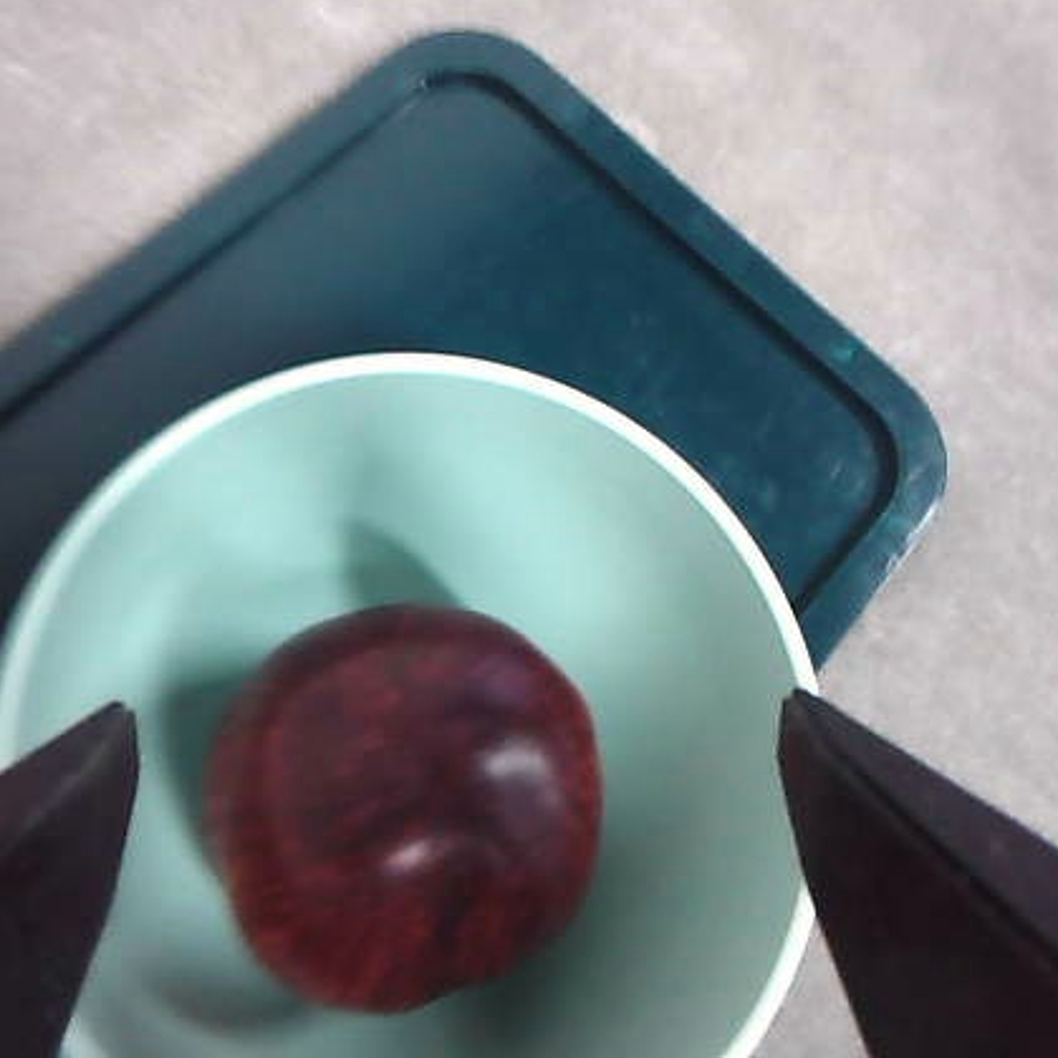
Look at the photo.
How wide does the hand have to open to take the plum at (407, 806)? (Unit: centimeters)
about 6.0 centimeters
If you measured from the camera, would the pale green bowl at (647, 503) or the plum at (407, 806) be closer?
the plum
